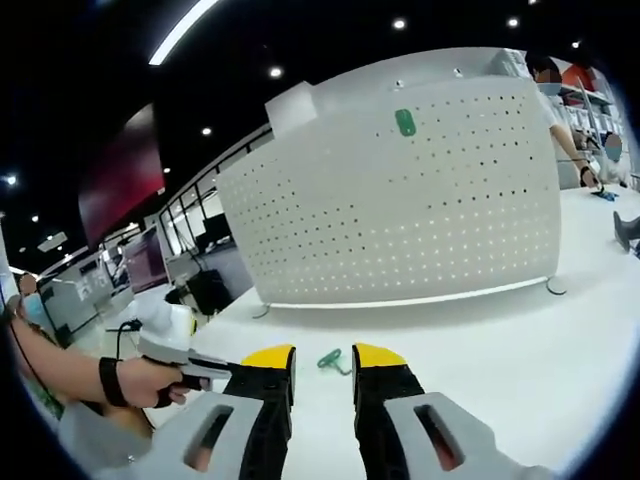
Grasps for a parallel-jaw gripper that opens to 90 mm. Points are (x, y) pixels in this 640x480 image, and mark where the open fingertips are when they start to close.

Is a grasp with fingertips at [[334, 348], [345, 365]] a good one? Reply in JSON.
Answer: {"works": true}

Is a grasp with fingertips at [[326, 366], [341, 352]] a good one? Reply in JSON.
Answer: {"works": false, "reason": "finger_hits_object"}

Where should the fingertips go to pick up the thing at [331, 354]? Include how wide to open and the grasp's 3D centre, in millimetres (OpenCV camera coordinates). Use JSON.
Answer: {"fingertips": [[316, 358], [328, 375]], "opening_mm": 46, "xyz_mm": [-2, 183, 288]}

